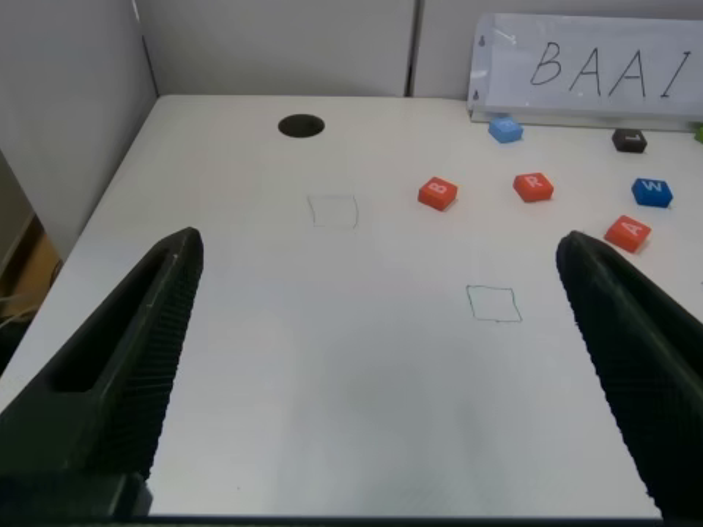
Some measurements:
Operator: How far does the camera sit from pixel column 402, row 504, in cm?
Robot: 28.9
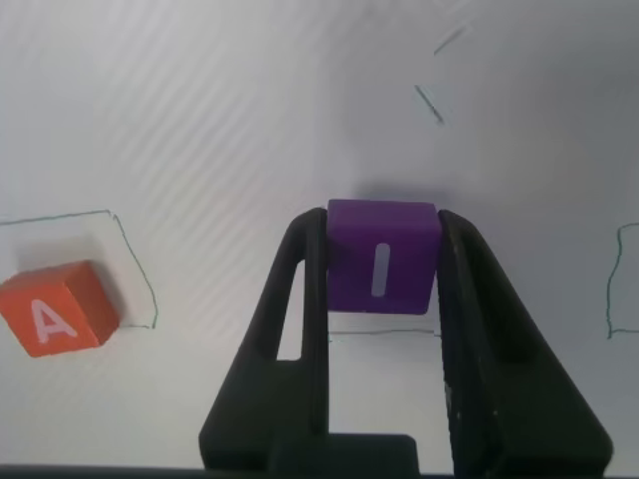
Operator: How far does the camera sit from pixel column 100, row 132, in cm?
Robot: 14.4
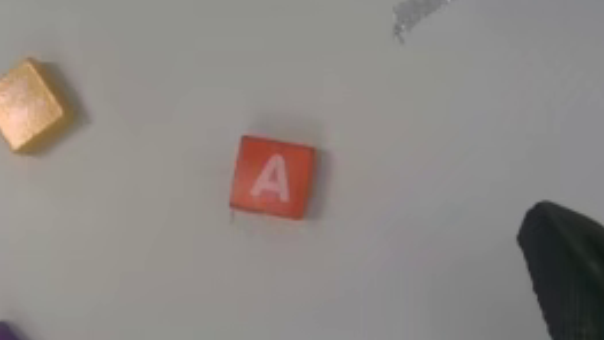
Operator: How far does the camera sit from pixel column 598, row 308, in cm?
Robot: 10.7
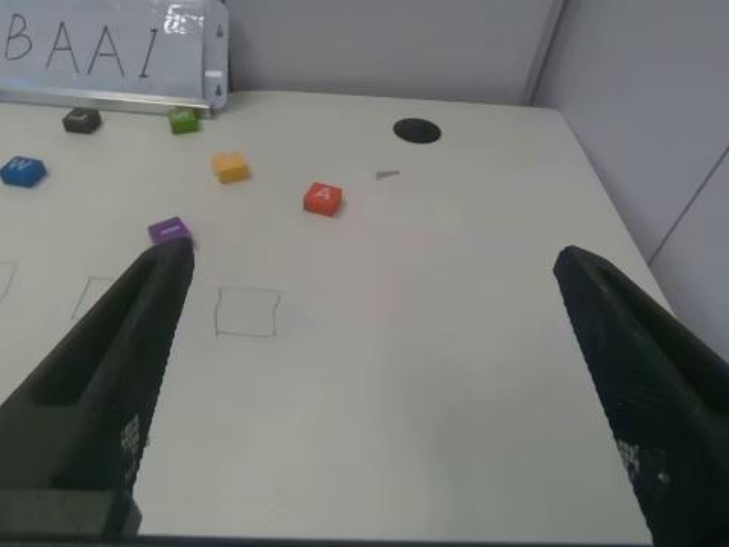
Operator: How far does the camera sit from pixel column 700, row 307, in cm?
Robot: 43.6
